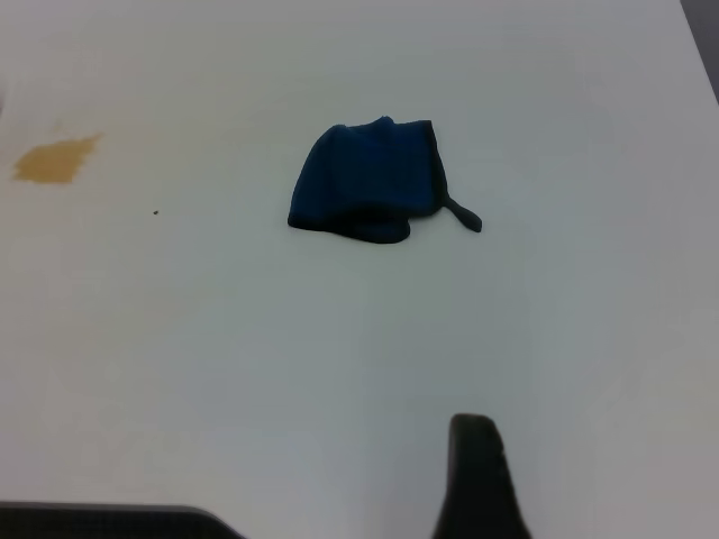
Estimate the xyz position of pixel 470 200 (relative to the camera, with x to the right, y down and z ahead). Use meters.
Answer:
(0.102, -0.066, 0.599)

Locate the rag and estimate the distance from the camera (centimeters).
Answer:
(365, 181), 59.5 centimeters

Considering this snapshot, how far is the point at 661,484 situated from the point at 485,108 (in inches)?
14.44

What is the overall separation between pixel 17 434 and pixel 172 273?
0.161 meters

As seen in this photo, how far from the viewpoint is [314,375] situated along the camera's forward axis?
1.674ft

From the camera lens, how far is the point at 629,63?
690 mm

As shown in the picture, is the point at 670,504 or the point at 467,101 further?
the point at 467,101

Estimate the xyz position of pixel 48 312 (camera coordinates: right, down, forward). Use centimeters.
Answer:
(-23.8, 2.9, 53.8)

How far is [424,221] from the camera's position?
58.6 cm

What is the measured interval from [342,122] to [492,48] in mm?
184

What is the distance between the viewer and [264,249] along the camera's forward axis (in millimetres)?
570

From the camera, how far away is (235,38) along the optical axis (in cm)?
71.0

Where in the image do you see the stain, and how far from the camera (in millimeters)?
(56, 161), 620 millimeters

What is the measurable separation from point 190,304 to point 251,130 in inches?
7.48

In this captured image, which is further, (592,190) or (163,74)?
(163,74)

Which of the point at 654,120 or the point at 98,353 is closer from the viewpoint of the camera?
the point at 98,353

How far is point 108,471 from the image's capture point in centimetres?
47.3

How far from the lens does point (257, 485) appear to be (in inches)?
18.40

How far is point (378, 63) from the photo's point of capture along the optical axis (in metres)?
0.691
